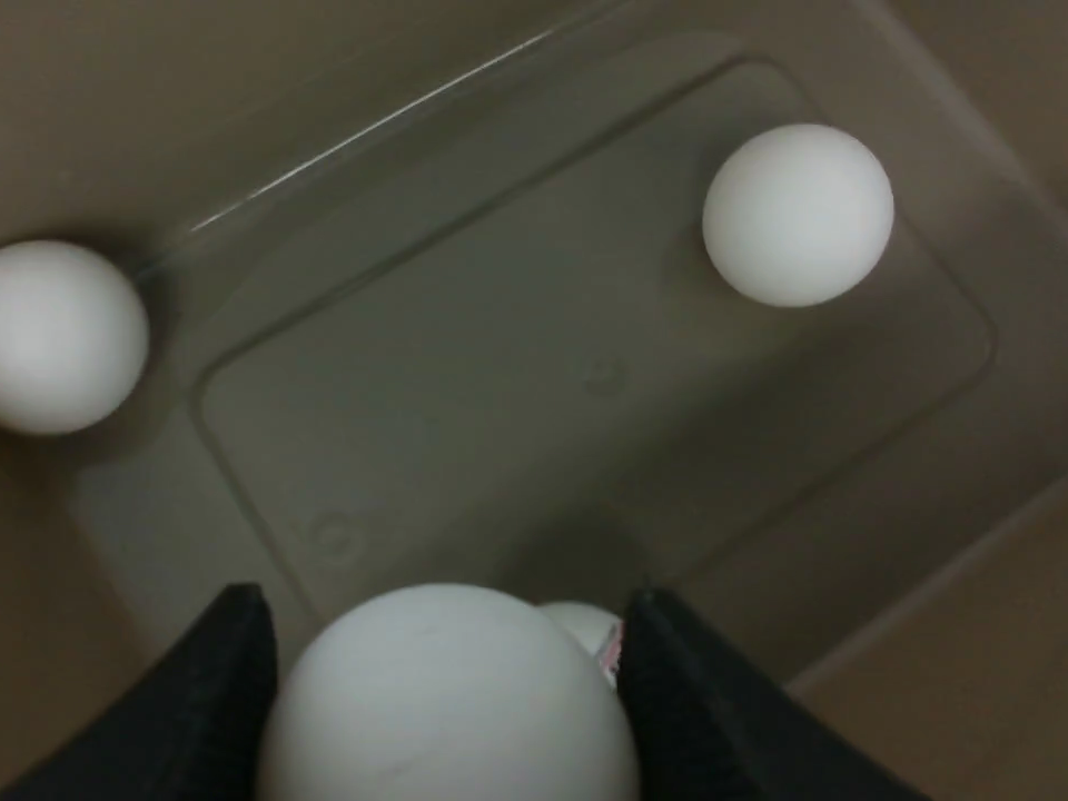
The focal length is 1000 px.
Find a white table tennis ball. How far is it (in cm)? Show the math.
Pixel: (800, 207)
Edge pixels: (735, 152), (861, 279)
Apparent size = √((861 − 735)² + (279 − 152)²) = 179 px
True size ≈ 4.0 cm
Depth = focal length × true size / apparent size = 1000 × 4.0 / 179 = 22.3 cm
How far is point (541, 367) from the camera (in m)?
0.242
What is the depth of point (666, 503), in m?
0.235
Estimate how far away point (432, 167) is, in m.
0.253
